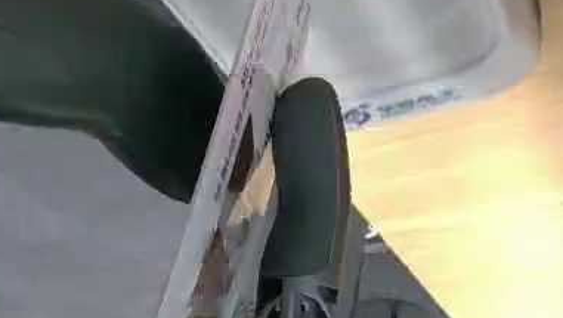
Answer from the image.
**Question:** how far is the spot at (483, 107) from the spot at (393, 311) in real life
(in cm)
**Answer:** 212.1 centimeters

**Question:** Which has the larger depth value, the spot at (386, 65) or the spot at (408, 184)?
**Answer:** The spot at (408, 184)

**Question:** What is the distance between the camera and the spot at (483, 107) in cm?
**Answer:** 22.9 centimeters

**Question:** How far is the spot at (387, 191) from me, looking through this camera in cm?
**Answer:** 28.1 centimeters

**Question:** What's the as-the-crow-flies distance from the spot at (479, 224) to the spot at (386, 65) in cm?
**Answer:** 13.4 centimeters

